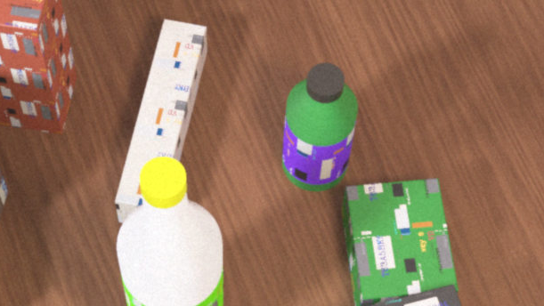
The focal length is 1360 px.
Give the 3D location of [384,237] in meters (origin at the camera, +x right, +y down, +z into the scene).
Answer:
(0.093, 0.070, 1.131)

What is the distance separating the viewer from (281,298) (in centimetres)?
116.2

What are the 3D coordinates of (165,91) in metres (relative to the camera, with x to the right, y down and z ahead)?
(-0.094, -0.054, 1.195)

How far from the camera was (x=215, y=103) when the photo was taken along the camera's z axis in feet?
4.077

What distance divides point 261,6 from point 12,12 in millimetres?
295

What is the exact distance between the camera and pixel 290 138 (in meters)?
1.143

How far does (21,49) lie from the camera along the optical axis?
1.094 meters

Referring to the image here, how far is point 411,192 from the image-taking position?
115.0 cm

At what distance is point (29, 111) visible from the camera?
3.913 feet

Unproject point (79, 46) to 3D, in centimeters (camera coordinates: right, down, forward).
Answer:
(-17.9, -9.9, 126.5)

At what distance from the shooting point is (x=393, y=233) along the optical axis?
1.133 meters

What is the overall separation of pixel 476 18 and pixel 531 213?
0.203 meters

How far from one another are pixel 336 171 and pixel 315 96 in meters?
0.117

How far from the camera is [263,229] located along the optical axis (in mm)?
1190

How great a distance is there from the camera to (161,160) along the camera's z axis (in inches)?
34.73
